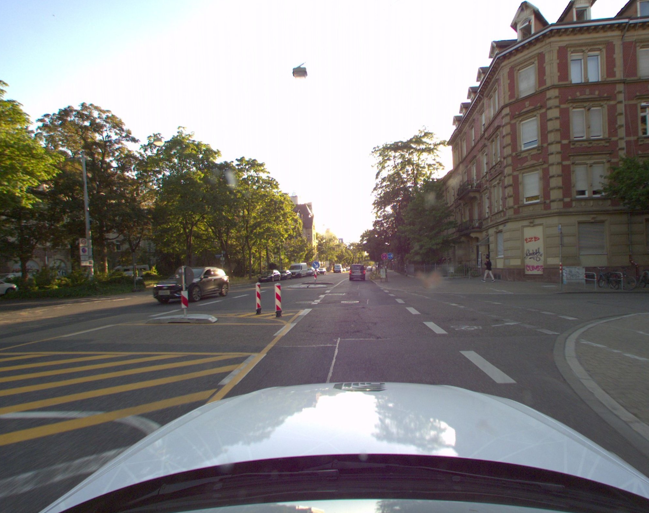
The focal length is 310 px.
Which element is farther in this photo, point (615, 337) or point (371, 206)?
point (371, 206)

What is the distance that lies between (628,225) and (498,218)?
7.50 meters

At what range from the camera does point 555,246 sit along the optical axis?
18.3 m

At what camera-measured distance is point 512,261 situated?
2049 centimetres

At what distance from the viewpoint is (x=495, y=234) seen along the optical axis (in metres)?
23.5

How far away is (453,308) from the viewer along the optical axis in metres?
10.2

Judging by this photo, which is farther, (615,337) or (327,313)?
(327,313)

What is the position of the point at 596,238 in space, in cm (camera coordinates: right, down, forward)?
(1686, -108, 1794)

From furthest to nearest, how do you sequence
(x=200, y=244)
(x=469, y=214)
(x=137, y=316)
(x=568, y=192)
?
(x=200, y=244) → (x=469, y=214) → (x=568, y=192) → (x=137, y=316)

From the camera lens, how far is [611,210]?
17.5m

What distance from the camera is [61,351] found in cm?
651

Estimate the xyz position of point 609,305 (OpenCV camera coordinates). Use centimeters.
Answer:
(957, 161, 962)

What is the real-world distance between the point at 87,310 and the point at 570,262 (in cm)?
2593

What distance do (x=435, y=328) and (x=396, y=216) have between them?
111ft

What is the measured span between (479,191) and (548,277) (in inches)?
437

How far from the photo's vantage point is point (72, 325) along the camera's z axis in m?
10.4

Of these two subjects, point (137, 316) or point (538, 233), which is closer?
point (137, 316)

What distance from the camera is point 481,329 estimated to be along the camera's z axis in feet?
22.5

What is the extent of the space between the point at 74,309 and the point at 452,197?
36.9 metres

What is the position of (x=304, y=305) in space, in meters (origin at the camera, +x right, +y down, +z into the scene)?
(-0.75, 1.95, 12.69)

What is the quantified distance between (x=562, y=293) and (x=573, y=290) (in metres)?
0.64

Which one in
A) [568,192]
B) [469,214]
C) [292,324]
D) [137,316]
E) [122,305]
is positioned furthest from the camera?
[469,214]

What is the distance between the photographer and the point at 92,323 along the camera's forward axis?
1035 centimetres
